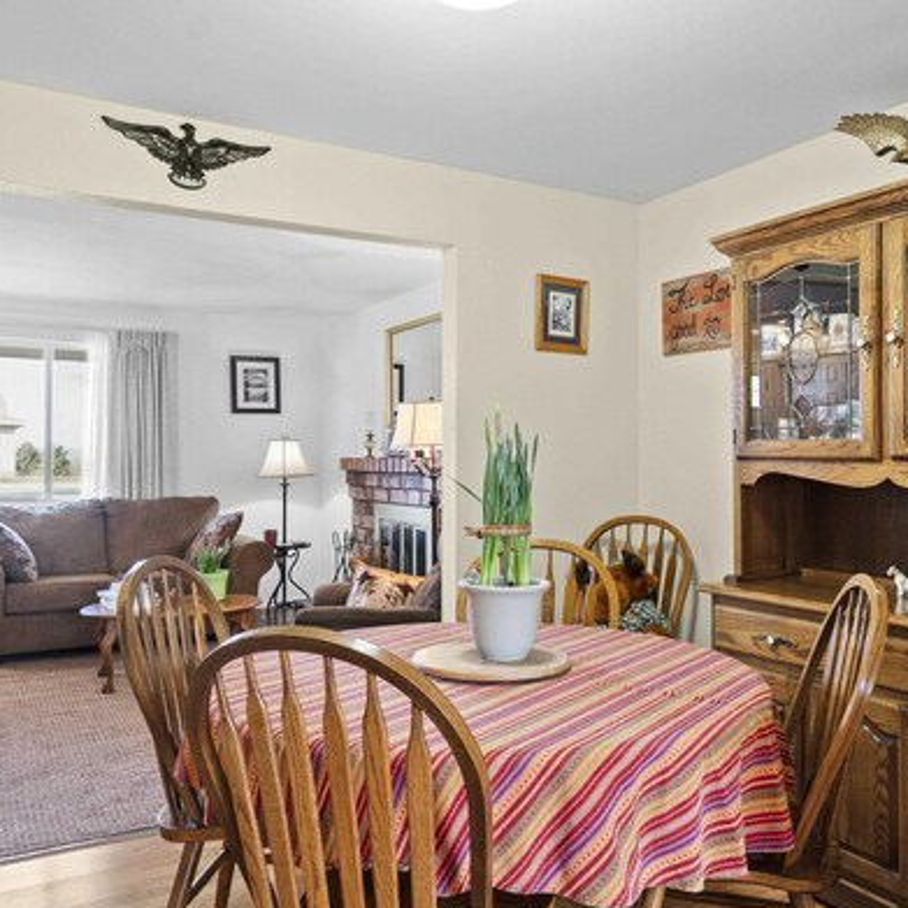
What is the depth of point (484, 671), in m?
1.84
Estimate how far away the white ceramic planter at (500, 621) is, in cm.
184.1
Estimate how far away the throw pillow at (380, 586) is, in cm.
418.4
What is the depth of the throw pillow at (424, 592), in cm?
364.6
